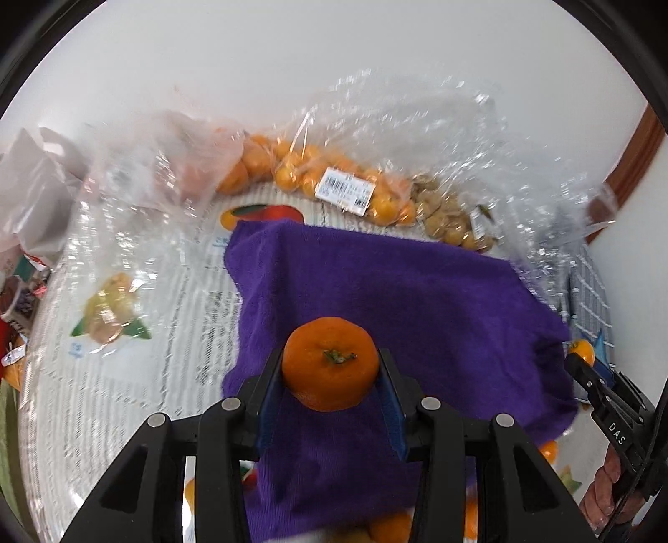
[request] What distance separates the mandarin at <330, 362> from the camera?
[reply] approximately 97 mm
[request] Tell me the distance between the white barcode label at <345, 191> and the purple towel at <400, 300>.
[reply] approximately 129 mm
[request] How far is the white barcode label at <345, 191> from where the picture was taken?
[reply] approximately 261 mm
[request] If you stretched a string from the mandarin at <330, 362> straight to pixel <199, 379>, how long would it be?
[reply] approximately 114 mm
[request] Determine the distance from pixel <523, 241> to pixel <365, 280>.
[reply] approximately 221 mm
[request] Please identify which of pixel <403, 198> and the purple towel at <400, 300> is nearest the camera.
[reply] the purple towel at <400, 300>
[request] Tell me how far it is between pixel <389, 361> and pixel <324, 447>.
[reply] approximately 92 mm
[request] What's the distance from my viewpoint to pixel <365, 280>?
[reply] approximately 224 mm
